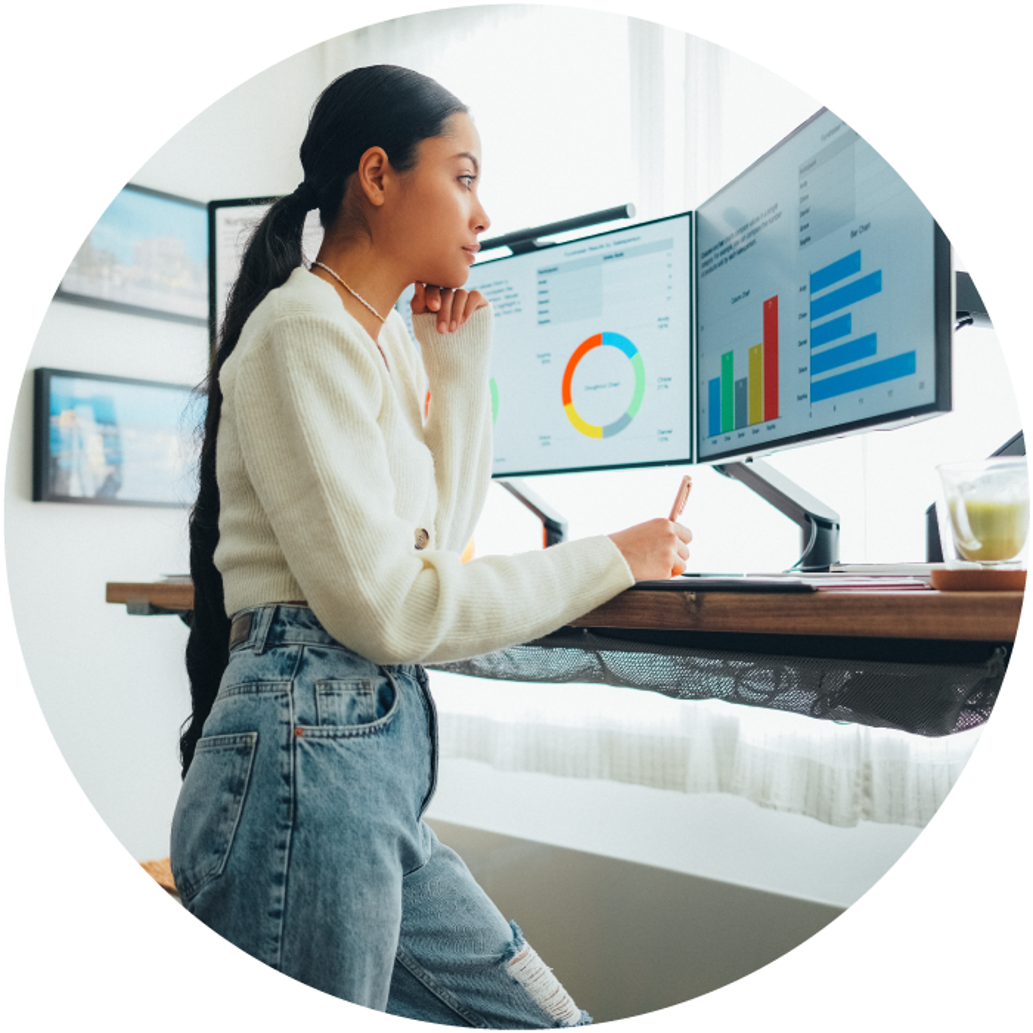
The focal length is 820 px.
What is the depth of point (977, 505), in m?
0.632
